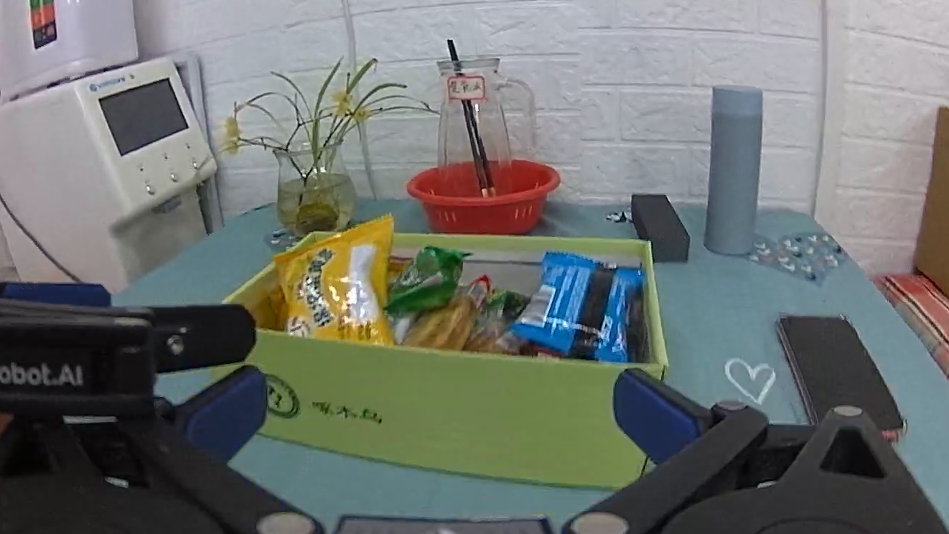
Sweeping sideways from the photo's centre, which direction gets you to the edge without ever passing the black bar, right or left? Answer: Left.
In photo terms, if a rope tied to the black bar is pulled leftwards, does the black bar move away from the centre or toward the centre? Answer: Toward the centre.
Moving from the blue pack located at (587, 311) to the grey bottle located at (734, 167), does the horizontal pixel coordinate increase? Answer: Yes.
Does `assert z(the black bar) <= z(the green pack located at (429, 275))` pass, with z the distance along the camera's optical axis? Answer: No.
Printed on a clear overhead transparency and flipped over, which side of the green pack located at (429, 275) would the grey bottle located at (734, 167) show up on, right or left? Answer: Left.
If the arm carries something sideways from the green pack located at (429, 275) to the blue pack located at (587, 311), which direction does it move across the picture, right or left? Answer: Right.
